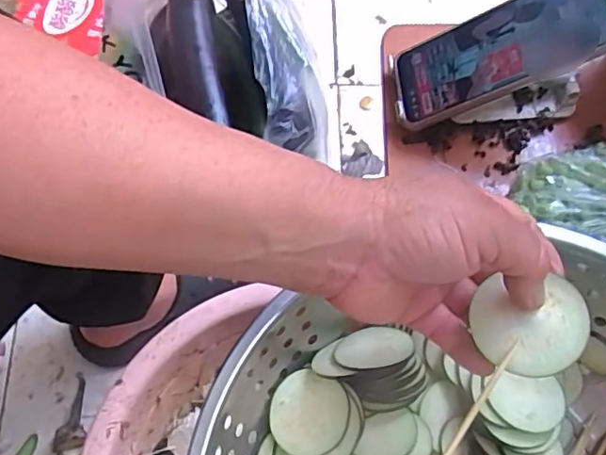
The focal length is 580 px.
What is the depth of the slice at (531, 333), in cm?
28.3
